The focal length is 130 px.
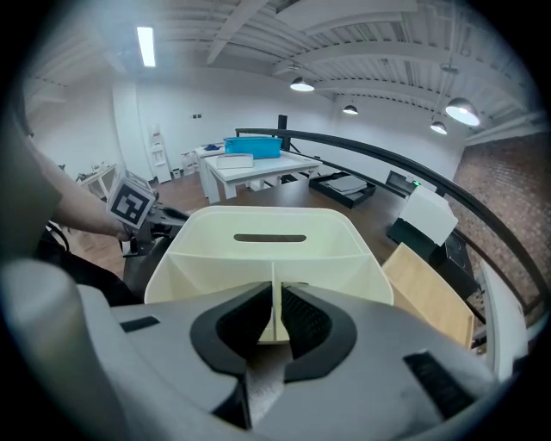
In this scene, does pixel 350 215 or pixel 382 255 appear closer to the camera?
pixel 382 255

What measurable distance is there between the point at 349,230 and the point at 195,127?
4420 mm

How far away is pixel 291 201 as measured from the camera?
1.626 feet

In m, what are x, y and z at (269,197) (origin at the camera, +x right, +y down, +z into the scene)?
(-0.031, -0.089, 0.509)

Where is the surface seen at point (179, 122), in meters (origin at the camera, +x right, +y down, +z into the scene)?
(-2.646, -2.650, 2.542)

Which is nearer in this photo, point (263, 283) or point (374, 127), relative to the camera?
point (263, 283)

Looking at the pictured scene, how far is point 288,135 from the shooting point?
1.206 meters

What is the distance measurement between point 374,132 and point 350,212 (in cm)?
477.7

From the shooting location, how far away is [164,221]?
0.688ft

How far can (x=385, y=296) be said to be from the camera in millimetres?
112

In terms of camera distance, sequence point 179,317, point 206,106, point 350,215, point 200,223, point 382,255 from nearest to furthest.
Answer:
1. point 179,317
2. point 200,223
3. point 382,255
4. point 350,215
5. point 206,106

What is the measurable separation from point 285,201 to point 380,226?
0.361 meters

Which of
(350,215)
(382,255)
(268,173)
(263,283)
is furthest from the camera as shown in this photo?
(268,173)

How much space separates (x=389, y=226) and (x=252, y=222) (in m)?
0.495

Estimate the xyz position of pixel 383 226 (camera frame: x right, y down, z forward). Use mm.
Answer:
(388, 22, 395)

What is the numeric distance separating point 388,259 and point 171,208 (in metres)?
0.450

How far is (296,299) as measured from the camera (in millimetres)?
80

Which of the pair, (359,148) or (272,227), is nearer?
(272,227)

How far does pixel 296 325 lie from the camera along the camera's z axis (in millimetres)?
81

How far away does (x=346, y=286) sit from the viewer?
14.9 centimetres

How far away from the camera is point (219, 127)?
3105 mm

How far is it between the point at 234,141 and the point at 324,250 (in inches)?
33.33

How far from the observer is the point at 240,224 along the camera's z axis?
189mm
